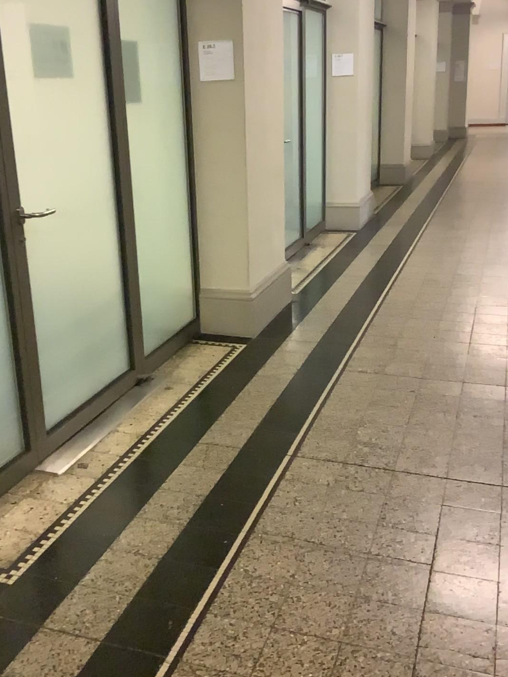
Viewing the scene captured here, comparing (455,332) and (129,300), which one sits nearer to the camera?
(129,300)

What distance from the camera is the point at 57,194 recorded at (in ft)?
10.4

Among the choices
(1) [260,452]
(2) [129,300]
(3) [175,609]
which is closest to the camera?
(3) [175,609]

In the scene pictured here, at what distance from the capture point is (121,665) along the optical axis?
6.84 feet

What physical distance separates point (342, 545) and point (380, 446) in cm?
75

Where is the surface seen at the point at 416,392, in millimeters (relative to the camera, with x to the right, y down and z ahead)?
(799, 266, 3780)

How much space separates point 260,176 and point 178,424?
1746mm

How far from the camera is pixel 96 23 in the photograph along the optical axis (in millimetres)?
3355

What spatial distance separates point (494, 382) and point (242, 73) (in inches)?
85.0

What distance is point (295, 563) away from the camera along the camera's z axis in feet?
8.21

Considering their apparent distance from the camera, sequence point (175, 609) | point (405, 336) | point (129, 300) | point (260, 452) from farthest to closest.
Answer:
point (405, 336) > point (129, 300) > point (260, 452) > point (175, 609)

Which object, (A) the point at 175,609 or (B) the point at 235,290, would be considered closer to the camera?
(A) the point at 175,609

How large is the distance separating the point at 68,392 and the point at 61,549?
98 cm

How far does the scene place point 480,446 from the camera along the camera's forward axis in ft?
10.6

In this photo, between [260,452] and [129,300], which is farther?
[129,300]

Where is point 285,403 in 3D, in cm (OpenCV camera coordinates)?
(15, 31, 370)

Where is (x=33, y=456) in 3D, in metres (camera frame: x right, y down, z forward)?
(-0.92, 0.49, 3.16)

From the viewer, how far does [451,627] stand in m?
2.21

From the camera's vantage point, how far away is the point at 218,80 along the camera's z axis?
4223mm

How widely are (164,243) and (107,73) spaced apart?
3.84ft

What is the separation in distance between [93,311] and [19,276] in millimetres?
683

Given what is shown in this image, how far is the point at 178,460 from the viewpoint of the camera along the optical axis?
3183 mm

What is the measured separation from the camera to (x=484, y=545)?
256 centimetres
